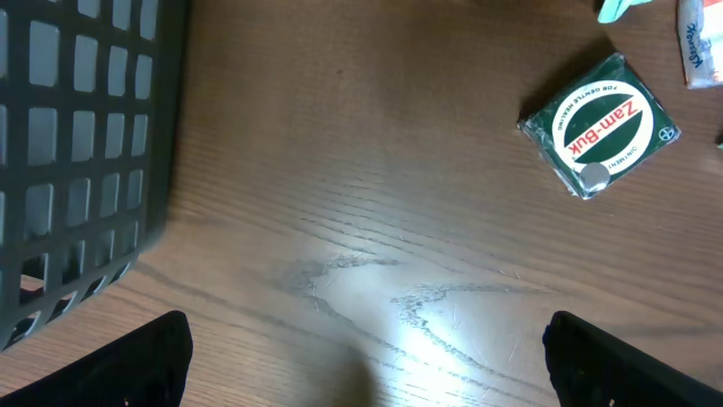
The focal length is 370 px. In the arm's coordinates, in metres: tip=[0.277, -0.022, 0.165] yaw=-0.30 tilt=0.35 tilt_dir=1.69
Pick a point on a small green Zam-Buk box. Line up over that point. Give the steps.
Small green Zam-Buk box: pixel (603, 126)
Going straight down, the gripper lands at: (397, 217)
Offset right in the picture: about 0.121 m
Offset up in the picture: about 0.065 m
Picture right, in the arm's axes = (cos(yaw), sin(yaw)) = (cos(-0.30), sin(-0.30)) = (0.955, -0.296)
Picture up, in the arm's axes = (-sin(yaw), cos(yaw)) = (0.296, 0.955)
Move = offset right * picture right + offset up * picture up = 0.121 * (0.955, -0.296) + 0.065 * (0.296, 0.955) = (0.135, 0.026) m
New position = tip + move = (0.277, -0.022) + (0.135, 0.026) = (0.412, 0.004) m
Distance to move = sqrt(0.135^2 + 0.026^2) = 0.137 m
Lined up already (within 0.02 m)? 0.137 >= 0.02, so no
